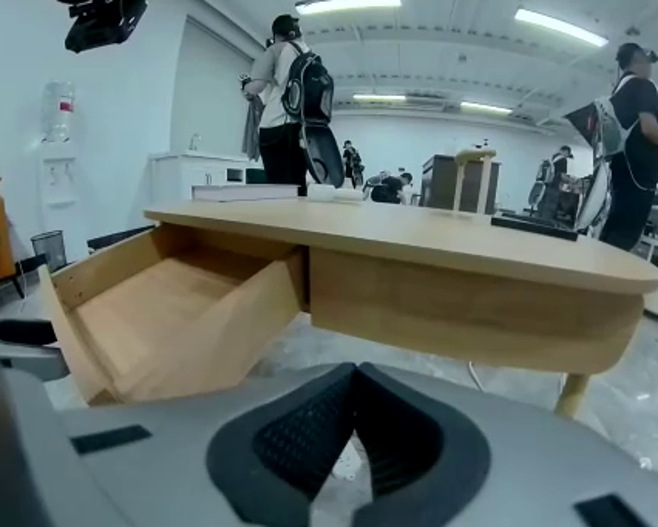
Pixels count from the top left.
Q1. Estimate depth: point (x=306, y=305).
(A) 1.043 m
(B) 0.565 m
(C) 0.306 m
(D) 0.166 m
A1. C

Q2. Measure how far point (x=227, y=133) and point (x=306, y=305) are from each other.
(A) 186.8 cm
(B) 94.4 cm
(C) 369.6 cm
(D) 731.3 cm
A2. C

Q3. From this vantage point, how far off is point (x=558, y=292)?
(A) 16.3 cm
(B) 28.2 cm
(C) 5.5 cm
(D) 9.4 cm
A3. A

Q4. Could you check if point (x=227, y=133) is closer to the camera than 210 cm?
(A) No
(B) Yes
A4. A

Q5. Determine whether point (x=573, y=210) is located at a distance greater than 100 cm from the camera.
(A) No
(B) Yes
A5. B

